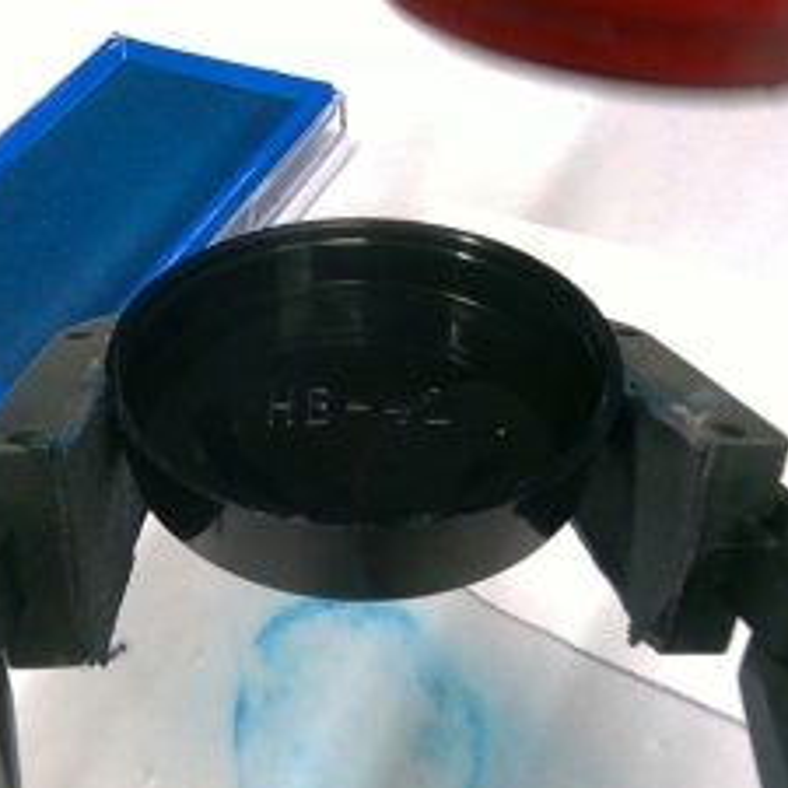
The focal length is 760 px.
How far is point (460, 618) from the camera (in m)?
0.145
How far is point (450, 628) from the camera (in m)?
0.144
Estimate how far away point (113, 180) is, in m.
0.210
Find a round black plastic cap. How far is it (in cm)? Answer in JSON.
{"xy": [365, 365], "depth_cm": 10.2}
